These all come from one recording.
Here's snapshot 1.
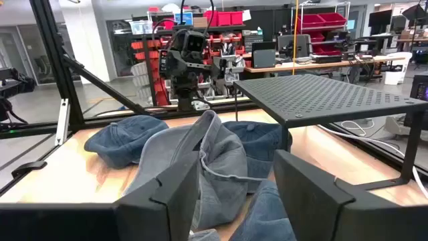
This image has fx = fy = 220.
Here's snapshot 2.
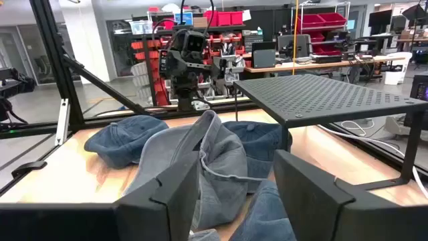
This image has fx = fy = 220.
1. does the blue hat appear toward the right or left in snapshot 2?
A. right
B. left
B
